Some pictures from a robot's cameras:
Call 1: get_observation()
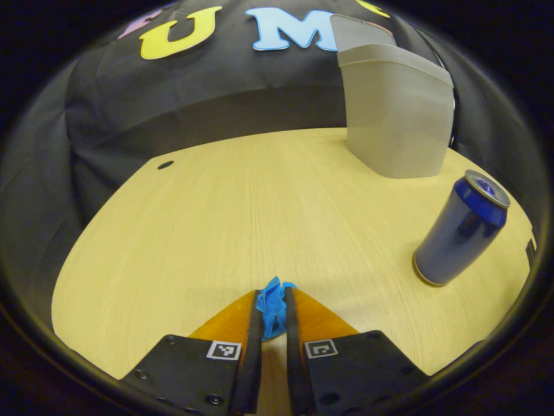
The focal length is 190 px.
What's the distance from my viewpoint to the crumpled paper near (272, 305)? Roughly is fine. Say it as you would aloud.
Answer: one hundred eleven millimetres
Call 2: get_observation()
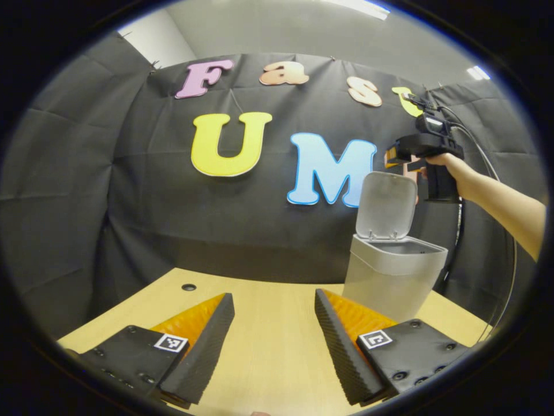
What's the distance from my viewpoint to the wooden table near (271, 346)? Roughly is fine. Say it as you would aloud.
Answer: three hundred forty-seven millimetres
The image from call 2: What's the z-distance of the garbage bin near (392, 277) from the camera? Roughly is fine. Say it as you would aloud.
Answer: three hundred six millimetres
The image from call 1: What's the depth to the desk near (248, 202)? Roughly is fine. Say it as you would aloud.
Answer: two hundred eighty-two millimetres
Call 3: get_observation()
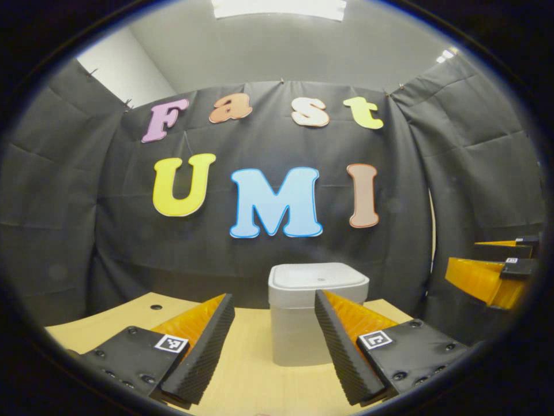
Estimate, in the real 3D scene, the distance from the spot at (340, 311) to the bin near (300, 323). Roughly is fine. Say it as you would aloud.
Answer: three hundred two millimetres
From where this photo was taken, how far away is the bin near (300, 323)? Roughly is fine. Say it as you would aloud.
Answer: three hundred twenty-eight millimetres
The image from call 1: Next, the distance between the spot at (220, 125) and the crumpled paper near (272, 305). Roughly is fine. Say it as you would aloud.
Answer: seven hundred seven millimetres
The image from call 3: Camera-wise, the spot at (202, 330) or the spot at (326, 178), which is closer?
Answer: the spot at (202, 330)
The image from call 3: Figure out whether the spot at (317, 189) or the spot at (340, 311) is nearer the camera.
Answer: the spot at (340, 311)
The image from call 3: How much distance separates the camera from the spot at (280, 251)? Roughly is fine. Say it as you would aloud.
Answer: eight hundred fourteen millimetres
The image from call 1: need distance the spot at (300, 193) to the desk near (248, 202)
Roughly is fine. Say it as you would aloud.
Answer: eighty-four millimetres
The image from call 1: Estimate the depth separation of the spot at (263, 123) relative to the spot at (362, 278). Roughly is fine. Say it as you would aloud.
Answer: four hundred eighty-five millimetres
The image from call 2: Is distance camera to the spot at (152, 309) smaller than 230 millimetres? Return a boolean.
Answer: false
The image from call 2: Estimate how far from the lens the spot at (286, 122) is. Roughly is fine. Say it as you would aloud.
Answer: seven hundred seventy-four millimetres
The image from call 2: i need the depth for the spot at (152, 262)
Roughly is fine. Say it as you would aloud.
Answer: seven hundred seventy-six millimetres
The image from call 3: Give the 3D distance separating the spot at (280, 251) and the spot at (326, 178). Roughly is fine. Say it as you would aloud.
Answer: four hundred fifty-seven millimetres
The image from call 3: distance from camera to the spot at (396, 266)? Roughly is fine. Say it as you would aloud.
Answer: eight hundred twenty millimetres
